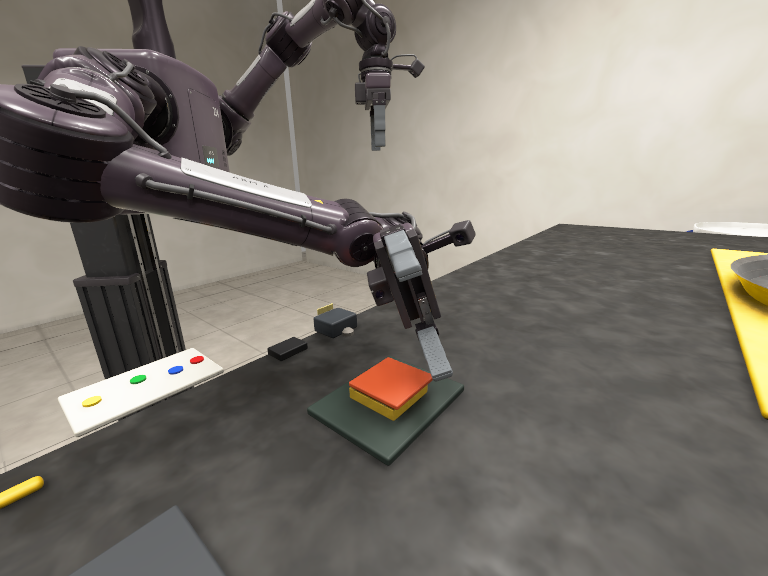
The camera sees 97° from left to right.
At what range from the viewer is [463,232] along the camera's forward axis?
420 mm

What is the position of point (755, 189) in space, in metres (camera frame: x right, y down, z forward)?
(2.047, -0.543, 1.884)

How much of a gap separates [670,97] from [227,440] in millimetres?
2783

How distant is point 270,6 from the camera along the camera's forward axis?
378.4 cm

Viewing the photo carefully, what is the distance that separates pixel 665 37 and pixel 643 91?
27.1cm

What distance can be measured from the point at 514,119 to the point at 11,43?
3670 mm

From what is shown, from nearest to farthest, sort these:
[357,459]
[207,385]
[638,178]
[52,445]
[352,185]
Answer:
1. [357,459]
2. [207,385]
3. [52,445]
4. [638,178]
5. [352,185]

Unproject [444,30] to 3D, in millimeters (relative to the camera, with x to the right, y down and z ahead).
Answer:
(483, -2054, 2727)

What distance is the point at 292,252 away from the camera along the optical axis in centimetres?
461.3

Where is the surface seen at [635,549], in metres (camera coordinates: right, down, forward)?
(0.179, 0.186, 0.243)

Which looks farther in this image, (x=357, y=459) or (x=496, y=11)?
(x=496, y=11)

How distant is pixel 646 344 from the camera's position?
525 millimetres

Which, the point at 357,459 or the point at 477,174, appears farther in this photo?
the point at 477,174

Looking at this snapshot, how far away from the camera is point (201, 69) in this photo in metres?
3.382

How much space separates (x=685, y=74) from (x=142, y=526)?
9.488ft

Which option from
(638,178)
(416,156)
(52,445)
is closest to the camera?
(52,445)

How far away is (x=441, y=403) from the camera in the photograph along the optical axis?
15.20 inches

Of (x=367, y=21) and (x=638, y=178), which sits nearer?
(x=367, y=21)

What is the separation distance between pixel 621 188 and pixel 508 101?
102.2 cm

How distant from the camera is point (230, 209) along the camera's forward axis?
1.125 feet

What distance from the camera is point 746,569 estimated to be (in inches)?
9.03

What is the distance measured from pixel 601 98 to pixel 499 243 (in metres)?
1.168

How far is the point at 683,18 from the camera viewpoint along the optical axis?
189.2 centimetres
